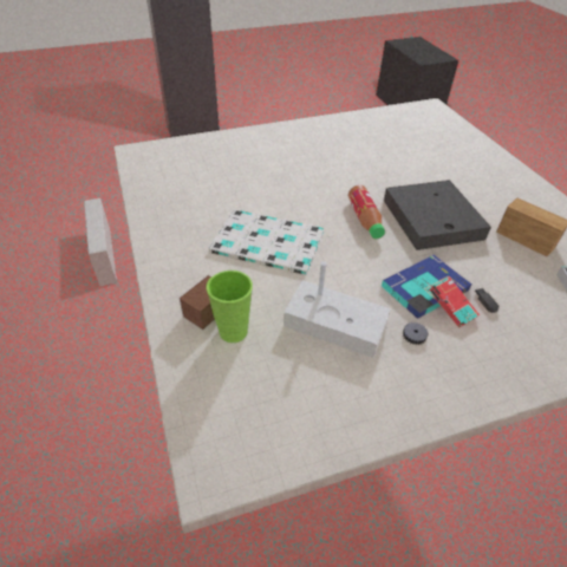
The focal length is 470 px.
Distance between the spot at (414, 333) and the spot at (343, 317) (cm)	12
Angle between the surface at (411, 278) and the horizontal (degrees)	0
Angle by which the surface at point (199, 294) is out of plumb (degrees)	90
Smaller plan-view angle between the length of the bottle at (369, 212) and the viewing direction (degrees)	12
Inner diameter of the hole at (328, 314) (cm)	4
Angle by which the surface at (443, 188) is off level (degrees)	1
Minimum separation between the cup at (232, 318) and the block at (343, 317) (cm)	6
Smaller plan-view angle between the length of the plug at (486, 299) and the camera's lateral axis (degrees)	73
